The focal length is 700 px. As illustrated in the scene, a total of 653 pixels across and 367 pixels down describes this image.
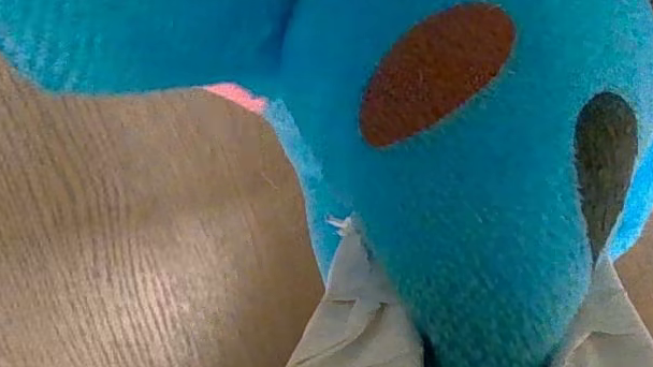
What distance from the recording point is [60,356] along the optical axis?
54.0 cm

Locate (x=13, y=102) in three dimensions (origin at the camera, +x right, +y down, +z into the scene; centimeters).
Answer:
(-19.6, -5.0, 46.8)

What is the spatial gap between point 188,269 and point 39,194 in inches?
4.73

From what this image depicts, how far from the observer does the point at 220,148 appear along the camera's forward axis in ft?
1.73

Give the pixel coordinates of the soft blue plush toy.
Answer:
(461,149)

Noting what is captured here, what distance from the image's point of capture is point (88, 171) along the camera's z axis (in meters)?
0.50

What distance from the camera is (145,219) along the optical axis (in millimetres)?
526

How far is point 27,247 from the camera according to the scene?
0.50m

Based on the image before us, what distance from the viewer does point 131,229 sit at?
1.722 feet

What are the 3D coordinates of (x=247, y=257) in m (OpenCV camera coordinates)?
(-0.061, 0.059, 0.568)

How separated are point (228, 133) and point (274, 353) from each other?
0.672 ft

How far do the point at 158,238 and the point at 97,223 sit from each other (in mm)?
45

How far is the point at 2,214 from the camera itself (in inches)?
19.27

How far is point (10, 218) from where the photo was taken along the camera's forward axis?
19.38 inches
